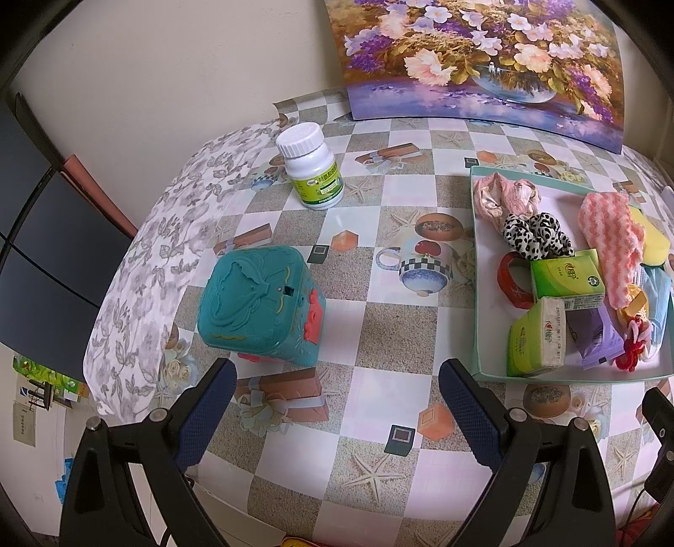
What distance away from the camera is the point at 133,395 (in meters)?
0.262

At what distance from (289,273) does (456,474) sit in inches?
7.88

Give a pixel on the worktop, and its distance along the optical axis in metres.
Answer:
(379, 337), 0.220 metres

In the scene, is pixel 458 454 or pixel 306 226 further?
pixel 306 226

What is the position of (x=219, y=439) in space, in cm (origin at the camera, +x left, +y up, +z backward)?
(11.6, -15.1, -20.7)

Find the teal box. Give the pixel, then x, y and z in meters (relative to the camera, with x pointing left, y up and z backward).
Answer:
(257, 307), at (0.051, -0.012, -0.162)

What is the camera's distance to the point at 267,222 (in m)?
0.331

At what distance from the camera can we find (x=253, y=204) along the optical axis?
1.185ft

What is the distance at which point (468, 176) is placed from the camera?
277 mm

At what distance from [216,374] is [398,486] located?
6.58 inches

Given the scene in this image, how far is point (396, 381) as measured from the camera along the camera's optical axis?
19.8cm

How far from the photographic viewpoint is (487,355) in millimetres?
182

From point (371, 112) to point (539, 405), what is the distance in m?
0.495

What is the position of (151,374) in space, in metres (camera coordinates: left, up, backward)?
(0.248, -0.115, -0.269)

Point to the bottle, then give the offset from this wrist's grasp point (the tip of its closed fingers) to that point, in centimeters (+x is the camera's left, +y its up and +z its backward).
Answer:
[312,173], offset (2.5, 16.0, -12.8)

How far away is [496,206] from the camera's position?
223mm

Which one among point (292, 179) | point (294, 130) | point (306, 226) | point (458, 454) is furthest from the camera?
point (306, 226)

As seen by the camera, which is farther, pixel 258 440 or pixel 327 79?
pixel 327 79

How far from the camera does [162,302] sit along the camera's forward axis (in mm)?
324

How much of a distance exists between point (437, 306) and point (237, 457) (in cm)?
23.5

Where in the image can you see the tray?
(481, 269)
